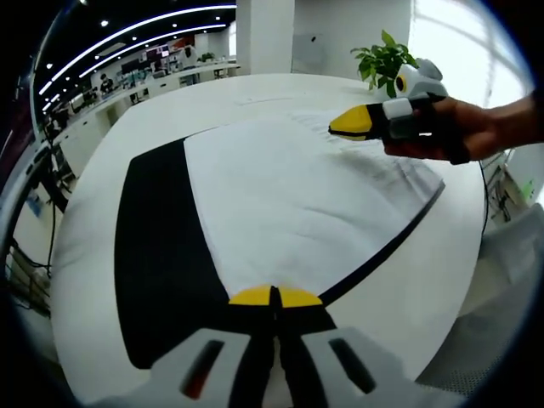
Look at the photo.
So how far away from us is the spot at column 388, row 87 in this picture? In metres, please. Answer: Around 0.541 metres
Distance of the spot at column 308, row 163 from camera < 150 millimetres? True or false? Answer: False
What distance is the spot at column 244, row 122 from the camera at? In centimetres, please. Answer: Around 30.4 centimetres
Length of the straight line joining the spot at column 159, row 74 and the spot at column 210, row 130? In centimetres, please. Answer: Around 386.5 centimetres
